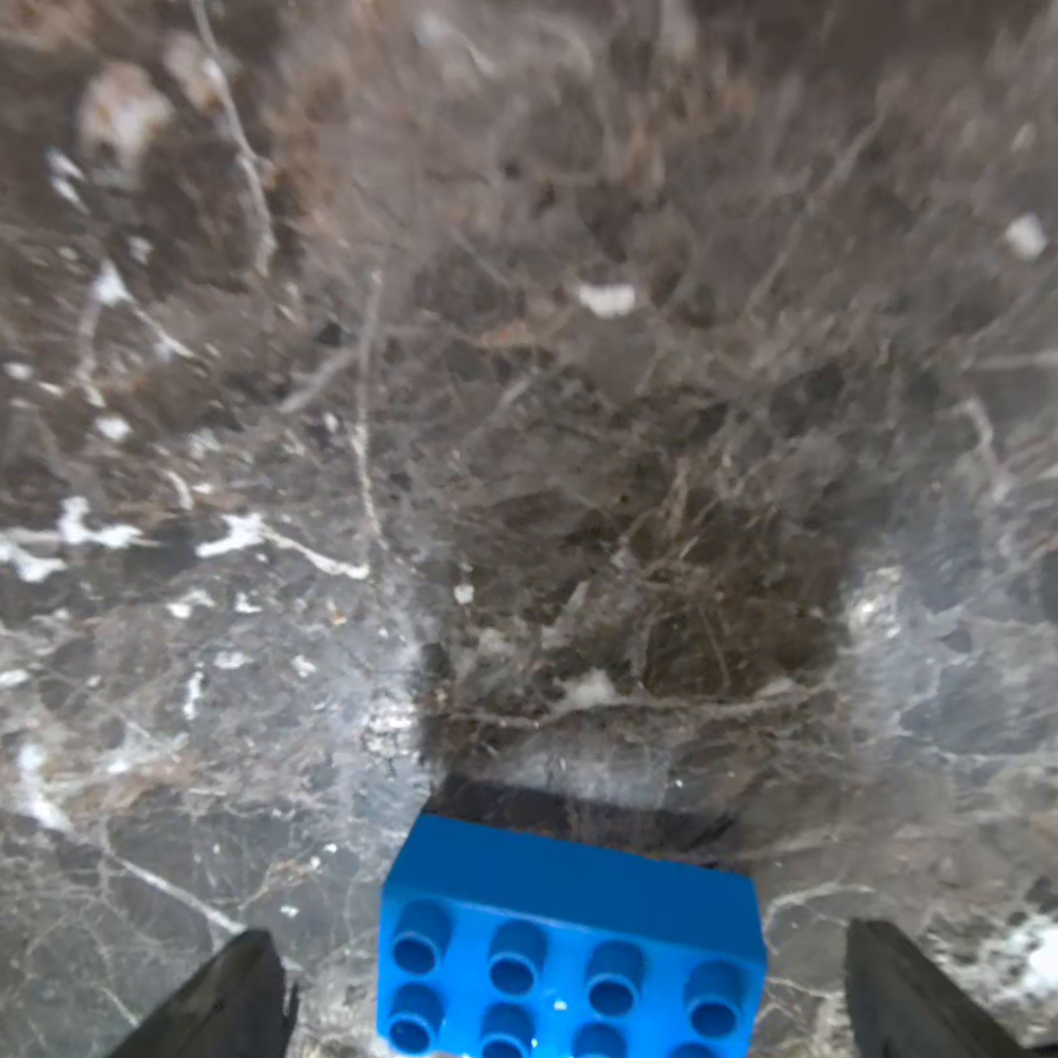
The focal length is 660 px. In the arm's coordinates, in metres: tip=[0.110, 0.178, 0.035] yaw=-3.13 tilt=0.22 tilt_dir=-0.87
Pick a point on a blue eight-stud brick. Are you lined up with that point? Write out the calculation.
Blue eight-stud brick: pixel (571, 968)
Where the gripper would land: (586, 871)
Error right in the picture: about -0.001 m
Error up in the picture: about -0.012 m
Picture right, in the arm's axes = (cos(yaw), sin(yaw)) = (cos(-3.13), sin(-3.13)) = (-1.000, -0.012)
Picture up, in the arm's axes = (-sin(yaw), cos(yaw)) = (0.012, -1.000)
Move = error right * picture right + error up * picture up = -0.001 * (-1.000, -0.012) + (-0.012) * (0.012, -1.000) = (0.001, 0.012) m
New position = tip + move = (0.110, 0.178) + (0.001, 0.012) = (0.111, 0.190) m
Distance to move = sqrt(0.001^2 + 0.012^2) = 0.012 m
Lined up (within 0.02 m)? 0.012 < 0.02, so yes
